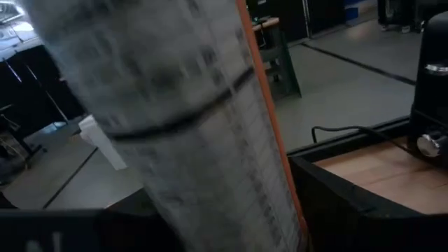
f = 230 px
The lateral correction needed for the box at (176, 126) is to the left.
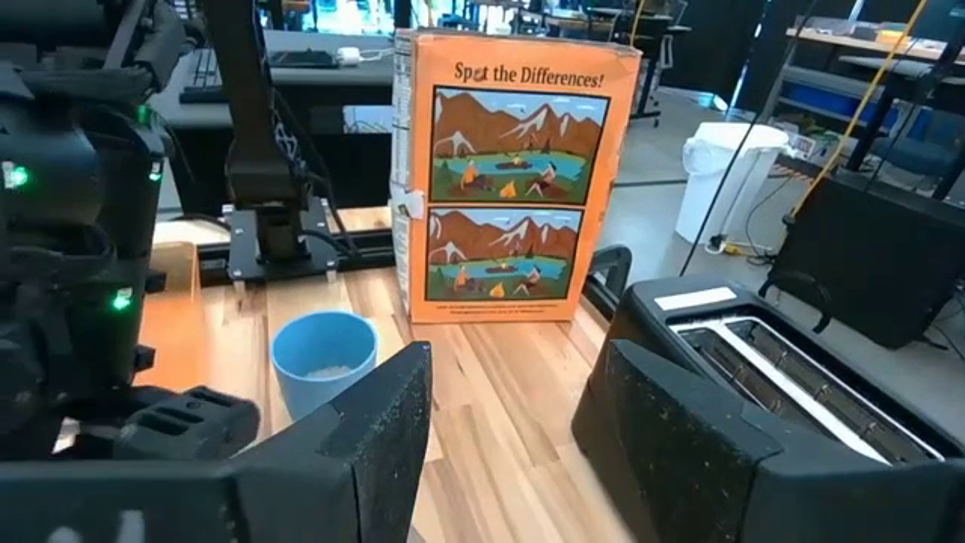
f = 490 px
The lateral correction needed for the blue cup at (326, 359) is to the left.
